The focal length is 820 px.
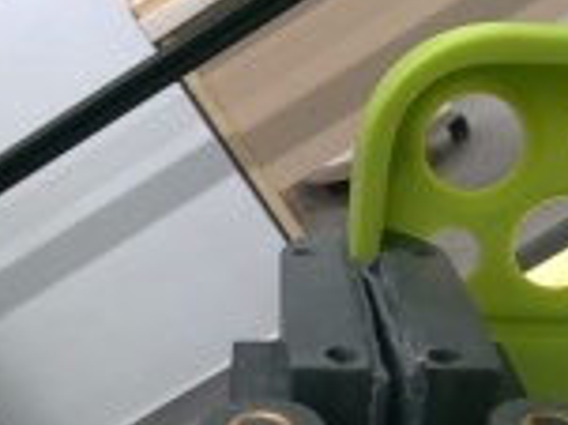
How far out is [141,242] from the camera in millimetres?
1447

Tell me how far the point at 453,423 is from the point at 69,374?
154.0cm

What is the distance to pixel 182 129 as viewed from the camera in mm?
1387

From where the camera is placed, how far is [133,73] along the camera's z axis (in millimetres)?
1049

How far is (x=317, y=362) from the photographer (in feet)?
0.25

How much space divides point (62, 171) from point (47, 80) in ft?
0.52

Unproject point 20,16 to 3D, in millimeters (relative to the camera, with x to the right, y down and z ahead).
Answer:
(-404, -299, 1257)

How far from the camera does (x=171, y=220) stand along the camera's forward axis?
1.44 m

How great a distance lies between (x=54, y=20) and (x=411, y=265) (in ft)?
4.17

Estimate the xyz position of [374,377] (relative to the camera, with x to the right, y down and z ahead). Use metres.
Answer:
(0.009, 0.016, 0.078)

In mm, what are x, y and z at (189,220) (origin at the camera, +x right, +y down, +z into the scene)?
(-167, 15, 1447)

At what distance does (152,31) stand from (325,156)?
392 mm

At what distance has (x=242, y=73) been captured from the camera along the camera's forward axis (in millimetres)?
1399

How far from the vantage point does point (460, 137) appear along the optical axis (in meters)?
1.96

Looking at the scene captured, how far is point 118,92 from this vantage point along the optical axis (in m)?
1.05

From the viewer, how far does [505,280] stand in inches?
3.85

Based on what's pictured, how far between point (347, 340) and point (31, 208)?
4.531 feet
